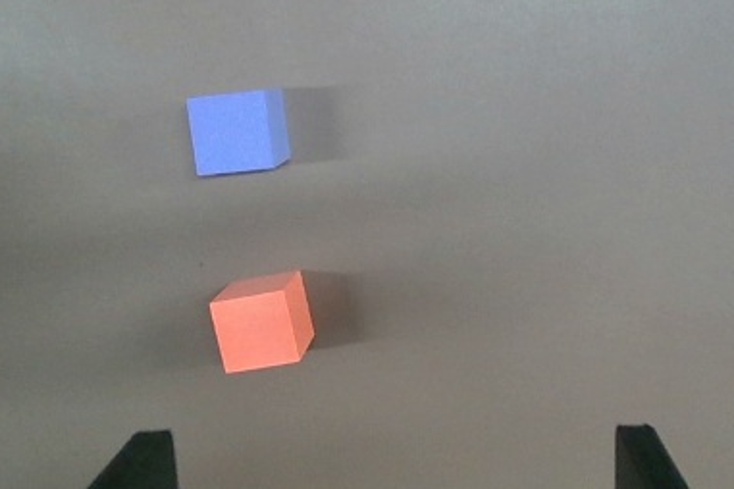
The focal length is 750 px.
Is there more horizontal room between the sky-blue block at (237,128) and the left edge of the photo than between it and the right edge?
No.

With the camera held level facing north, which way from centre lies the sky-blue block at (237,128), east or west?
West.

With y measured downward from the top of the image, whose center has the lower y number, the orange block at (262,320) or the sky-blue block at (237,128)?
The sky-blue block.

